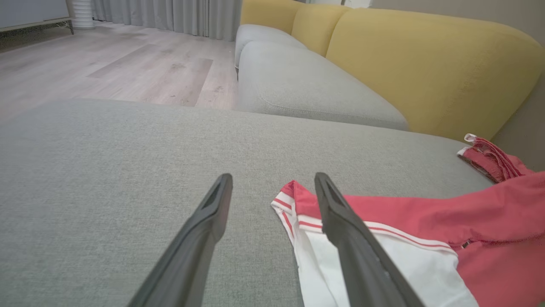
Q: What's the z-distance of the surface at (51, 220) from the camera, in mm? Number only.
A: 175
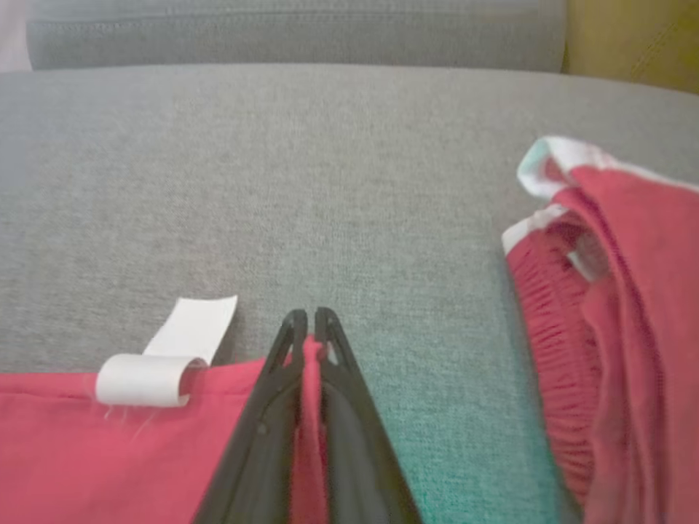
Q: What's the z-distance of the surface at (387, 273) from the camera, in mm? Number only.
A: 148
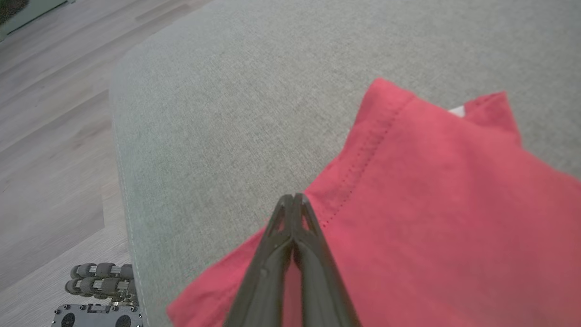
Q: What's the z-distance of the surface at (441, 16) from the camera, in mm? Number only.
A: 189
